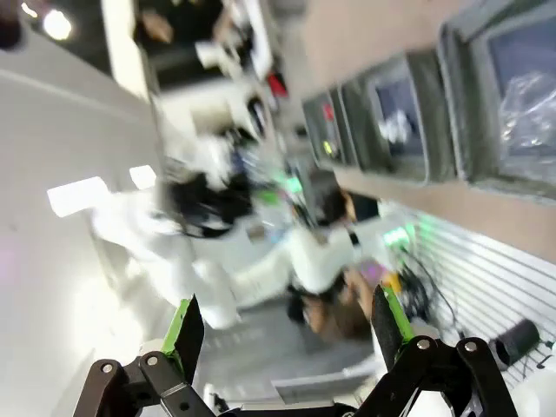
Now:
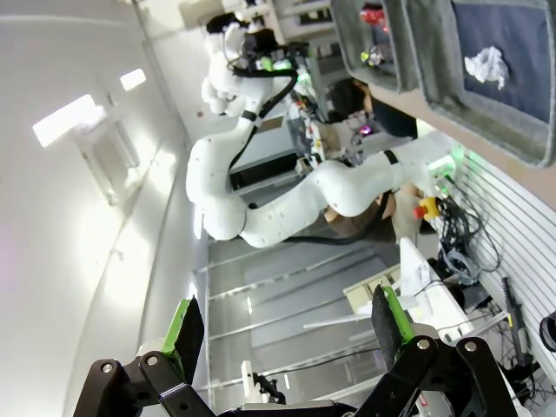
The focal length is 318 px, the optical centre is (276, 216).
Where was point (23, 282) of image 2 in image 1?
[16, 324]
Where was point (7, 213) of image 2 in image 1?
[13, 259]
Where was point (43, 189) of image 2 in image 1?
[49, 251]
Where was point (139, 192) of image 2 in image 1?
[138, 282]
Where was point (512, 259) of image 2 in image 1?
[463, 310]
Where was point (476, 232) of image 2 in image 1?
[432, 295]
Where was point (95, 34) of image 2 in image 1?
[115, 125]
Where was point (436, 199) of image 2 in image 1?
[398, 274]
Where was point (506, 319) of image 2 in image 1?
hidden
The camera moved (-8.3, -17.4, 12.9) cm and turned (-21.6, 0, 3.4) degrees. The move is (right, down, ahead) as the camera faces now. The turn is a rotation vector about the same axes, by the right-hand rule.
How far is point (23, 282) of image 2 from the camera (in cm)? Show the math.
Same point in image 1: (16, 324)
Lens distortion: too large to triangulate
Depth: about 129.9 cm
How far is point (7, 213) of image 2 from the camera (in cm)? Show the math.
Same point in image 1: (13, 259)
Lens distortion: too large to triangulate
Depth: about 131.8 cm
